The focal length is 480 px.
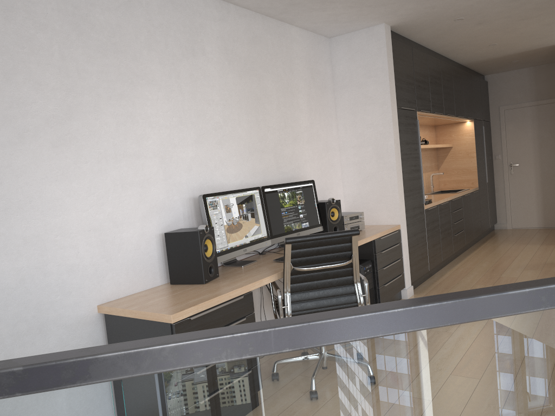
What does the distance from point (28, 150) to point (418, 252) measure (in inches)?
156

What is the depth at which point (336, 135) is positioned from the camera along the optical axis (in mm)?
4999

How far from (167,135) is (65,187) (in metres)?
0.80

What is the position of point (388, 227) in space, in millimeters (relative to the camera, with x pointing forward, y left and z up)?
(4641, -1070, -186)

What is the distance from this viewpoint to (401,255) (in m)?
4.73

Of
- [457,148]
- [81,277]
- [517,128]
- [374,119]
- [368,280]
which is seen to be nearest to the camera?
[81,277]

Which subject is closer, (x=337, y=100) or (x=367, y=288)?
(x=367, y=288)

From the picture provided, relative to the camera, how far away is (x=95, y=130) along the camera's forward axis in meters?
2.68

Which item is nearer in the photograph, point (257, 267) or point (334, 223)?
point (257, 267)

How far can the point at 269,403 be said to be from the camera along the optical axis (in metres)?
0.89

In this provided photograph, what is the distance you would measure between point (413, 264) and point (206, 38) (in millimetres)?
3053

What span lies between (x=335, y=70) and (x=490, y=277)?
2829mm

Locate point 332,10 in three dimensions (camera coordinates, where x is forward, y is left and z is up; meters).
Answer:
(4.07, -0.47, 1.68)

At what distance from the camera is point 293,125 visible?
4330 mm

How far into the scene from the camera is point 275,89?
4115 mm

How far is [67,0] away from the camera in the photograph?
2.57 m

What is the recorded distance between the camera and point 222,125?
3547 mm

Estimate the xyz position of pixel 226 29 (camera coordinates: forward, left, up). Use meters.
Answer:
(3.63, 0.38, 1.35)

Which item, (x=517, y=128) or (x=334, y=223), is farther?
(x=517, y=128)

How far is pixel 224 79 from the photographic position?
359 centimetres

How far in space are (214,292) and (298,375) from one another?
6.00 ft

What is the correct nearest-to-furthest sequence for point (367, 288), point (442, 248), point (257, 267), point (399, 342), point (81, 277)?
1. point (399, 342)
2. point (81, 277)
3. point (367, 288)
4. point (257, 267)
5. point (442, 248)

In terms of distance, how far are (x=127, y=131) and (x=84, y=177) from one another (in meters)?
0.41
